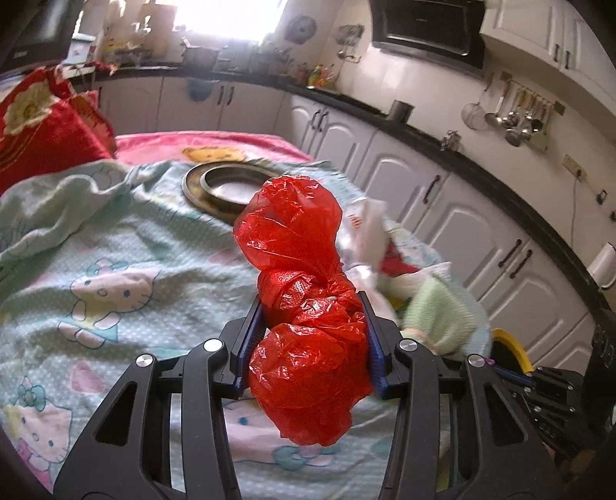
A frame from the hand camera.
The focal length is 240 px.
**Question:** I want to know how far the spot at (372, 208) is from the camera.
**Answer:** Approx. 26.4 cm.

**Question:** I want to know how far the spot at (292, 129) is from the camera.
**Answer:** Approx. 144.1 cm.

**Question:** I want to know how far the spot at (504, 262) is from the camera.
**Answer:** Approx. 62.8 cm.

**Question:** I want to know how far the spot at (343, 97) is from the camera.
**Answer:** Approx. 115.3 cm.

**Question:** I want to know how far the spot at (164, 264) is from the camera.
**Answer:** Approx. 21.6 cm.

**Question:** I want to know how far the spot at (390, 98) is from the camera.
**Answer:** Approx. 141.3 cm.

